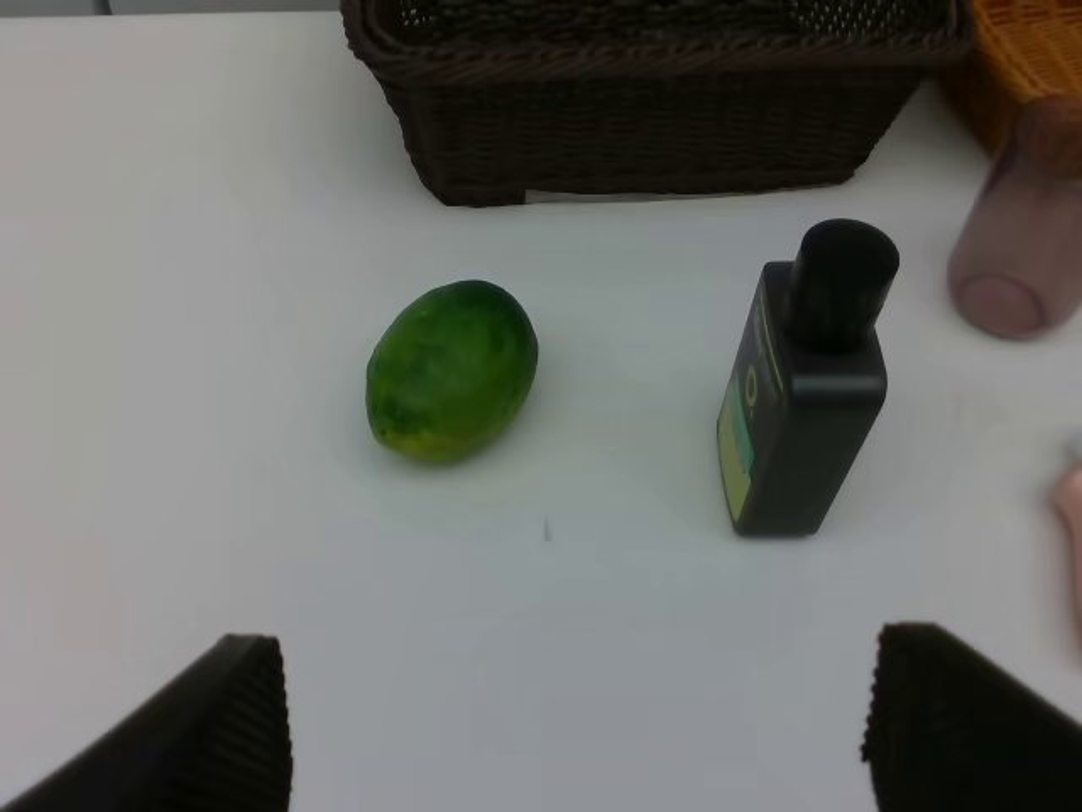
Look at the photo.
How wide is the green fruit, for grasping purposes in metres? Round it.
0.06 meters or so.
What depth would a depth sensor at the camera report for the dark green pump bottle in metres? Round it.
Close to 0.34 meters.
